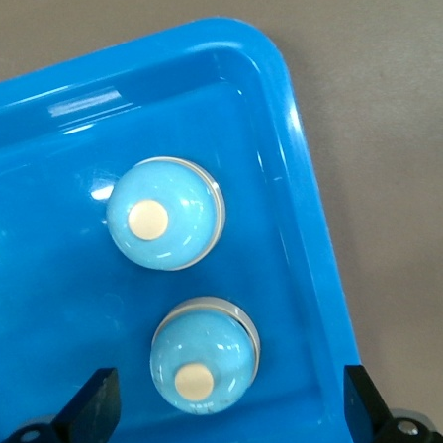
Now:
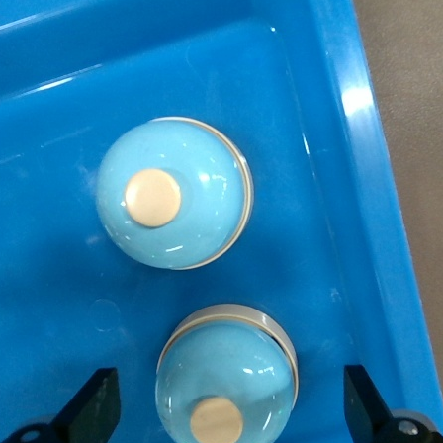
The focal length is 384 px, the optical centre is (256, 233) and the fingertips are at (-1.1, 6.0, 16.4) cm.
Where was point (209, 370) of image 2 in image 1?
[189, 344]
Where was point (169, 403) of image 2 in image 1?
[160, 369]
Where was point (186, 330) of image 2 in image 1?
[174, 316]
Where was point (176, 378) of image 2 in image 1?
[165, 351]
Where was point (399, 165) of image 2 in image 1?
[336, 192]
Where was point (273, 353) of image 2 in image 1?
[239, 334]
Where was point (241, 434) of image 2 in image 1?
[212, 390]
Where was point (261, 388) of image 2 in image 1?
[229, 359]
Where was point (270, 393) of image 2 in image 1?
[235, 363]
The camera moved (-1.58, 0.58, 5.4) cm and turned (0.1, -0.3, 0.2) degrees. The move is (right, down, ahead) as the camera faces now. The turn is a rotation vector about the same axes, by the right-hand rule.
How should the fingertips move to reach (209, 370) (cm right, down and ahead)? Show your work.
Same point in image 1: (189, 344)
Lens distortion: small
Corrected for the turn = (189, 344) rotated by (-0.1, 0.3, -0.2) degrees = (191, 345)
Parallax in y = 345 − 370 = -25 px
Pixels from centre = 345 − 233 = 112 px
Depth = (focal length × move down − pixels from centre × move ahead) / parallax = (384 × 0.58 − 112 × 5.4) / (-25) = (222.72 − 604.8) / (-25) = -382.08 / (-25) = 15.3 cm
Right of the camera = (x − centre x) × depth / focal length = (209 − 256) × 15.3 / 384 = -1.9 cm
Down from the camera = (y − centre y) × depth / focal length = (370 − 233) × 15.3 / 384 = 5.5 cm
From the fingertips = (right, down, depth) − fingertips = (-1.9, 5.5, 15.3) − (-1.1, 6.0, 16.4) = (-0.8, -0.5, -1.1) cm
Between the fingers? yes
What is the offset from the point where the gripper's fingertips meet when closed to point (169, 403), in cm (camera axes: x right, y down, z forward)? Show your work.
Same point in image 1: (160, 369)
Lens distortion: small
Corrected for the turn = (160, 369) rotated by (-0.1, 0.3, -0.2) degrees = (163, 370)
Parallax in y = 370 − 403 = -33 px
Pixels from centre = 370 − 233 = 137 px
Depth = (focal length × move down − pixels from centre × move ahead) / parallax = (384 × 0.58 − 137 × 5.4) / (-33) = (222.72 − 739.8) / (-33) = -517.08 / (-33) = 15.7 cm
Right of the camera = (x − centre x) × depth / focal length = (169 − 256) × 15.7 / 384 = -3.6 cm
Down from the camera = (y − centre y) × depth / focal length = (403 − 233) × 15.7 / 384 = 7.0 cm
From the fingertips = (right, down, depth) − fingertips = (-3.6, 7.0, 15.7) − (-1.1, 6.0, 16.4) = (-2.5, 1.0, -0.7) cm
Between the fingers? maybe
